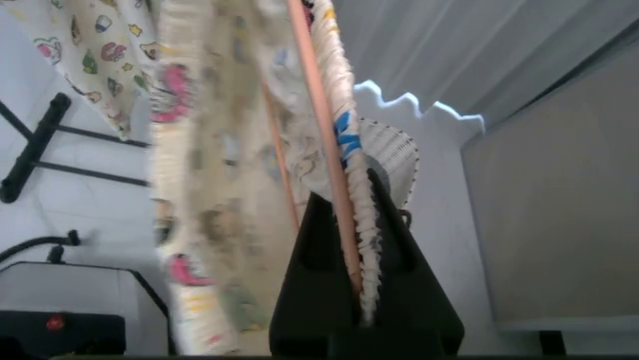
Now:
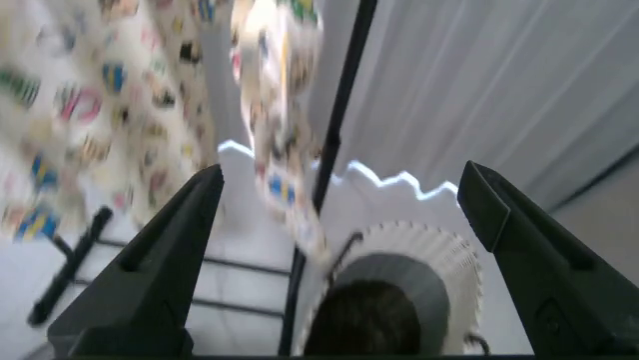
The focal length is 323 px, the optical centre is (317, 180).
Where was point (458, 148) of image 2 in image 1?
[421, 55]
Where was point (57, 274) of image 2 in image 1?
[21, 156]
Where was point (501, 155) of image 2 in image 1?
[461, 66]
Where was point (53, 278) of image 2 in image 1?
[17, 159]
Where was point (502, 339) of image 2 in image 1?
[435, 228]
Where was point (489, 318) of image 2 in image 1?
[427, 212]
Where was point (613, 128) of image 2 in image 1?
[564, 45]
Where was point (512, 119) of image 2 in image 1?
[475, 28]
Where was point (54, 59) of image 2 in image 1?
out of view
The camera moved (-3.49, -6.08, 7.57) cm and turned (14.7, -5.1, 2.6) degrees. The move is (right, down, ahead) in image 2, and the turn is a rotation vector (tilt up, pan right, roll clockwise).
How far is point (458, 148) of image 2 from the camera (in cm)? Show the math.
Match in image 1: (421, 55)
Lens distortion: small
Without the rotation = (421, 55) rotated by (-14.7, 5.1, -2.6) degrees = (442, 136)
Parallax in x = 442 - 458 = -16 px
Pixels from centre = 442 - 317 = 125 px
Depth = (focal length * move right - pixels from centre * move ahead) / parallax = (323 * (-3.49) - 125 * 7.57) / (-16) = (-1127.27 - 946.25) / (-16) = -2073.52 / (-16) = 129.6 cm
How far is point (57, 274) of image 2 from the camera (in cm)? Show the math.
Match in image 1: (21, 156)
Lens distortion: too large to triangulate
Depth by eye ≈ 97.0 cm
